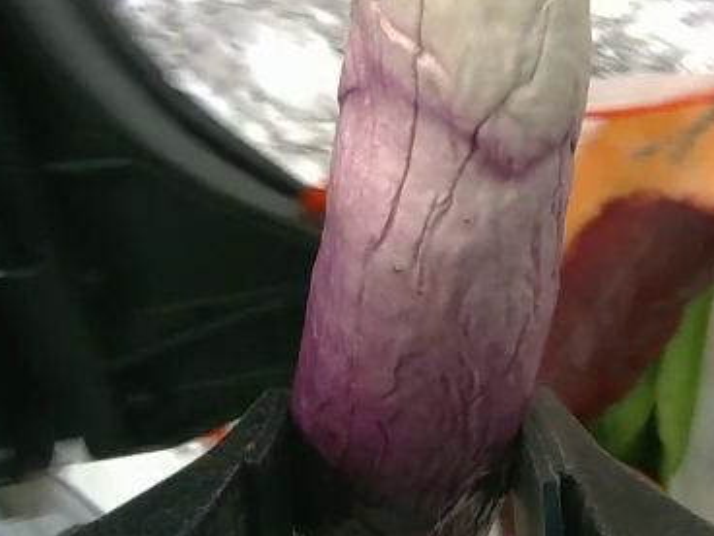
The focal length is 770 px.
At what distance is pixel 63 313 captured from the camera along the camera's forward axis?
0.14 metres

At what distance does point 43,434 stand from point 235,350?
0.129 ft

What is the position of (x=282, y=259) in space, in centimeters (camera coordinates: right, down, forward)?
(-1.5, -0.2, 15.7)

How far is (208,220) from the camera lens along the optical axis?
0.488 ft

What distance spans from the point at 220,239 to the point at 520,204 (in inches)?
2.66

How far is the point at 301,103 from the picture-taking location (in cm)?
51.4

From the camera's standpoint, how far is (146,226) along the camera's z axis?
146 mm

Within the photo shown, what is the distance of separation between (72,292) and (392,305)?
0.204ft

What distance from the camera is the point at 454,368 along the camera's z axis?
11.3 centimetres

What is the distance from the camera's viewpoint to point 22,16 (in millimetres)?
117

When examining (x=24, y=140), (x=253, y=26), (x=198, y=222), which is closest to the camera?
(x=24, y=140)

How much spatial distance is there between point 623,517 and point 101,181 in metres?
0.10

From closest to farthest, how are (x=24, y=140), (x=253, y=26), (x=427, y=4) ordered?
1. (x=427, y=4)
2. (x=24, y=140)
3. (x=253, y=26)

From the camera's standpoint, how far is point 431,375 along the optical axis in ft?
0.37

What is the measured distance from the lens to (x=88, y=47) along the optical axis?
0.437 feet

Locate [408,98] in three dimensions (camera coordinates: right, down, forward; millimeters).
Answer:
(7, -23, 104)

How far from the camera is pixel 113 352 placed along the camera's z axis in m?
0.15

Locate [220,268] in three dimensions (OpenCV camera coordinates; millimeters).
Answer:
(-26, 0, 154)

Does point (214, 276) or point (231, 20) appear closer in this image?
point (214, 276)

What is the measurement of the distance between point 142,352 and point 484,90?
0.294ft

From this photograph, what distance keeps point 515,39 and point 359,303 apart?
0.04 meters

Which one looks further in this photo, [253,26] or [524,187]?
[253,26]

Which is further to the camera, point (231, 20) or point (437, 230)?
point (231, 20)
